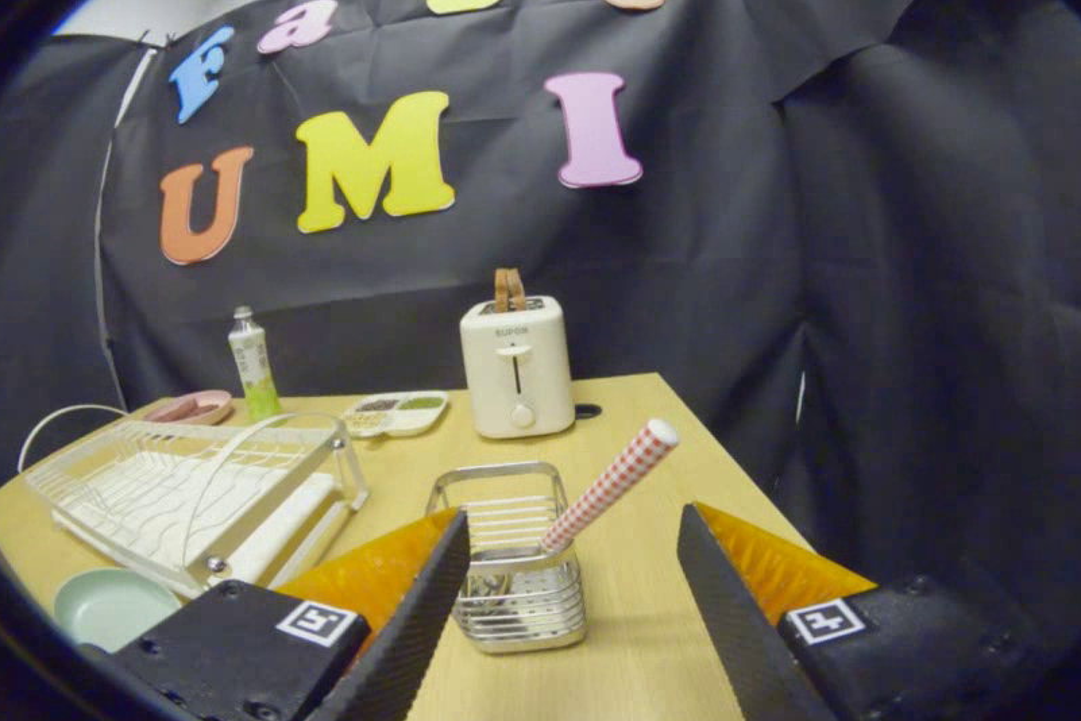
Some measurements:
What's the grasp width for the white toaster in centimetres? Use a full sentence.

To grasp the white toaster, the gripper must open about 11 cm.

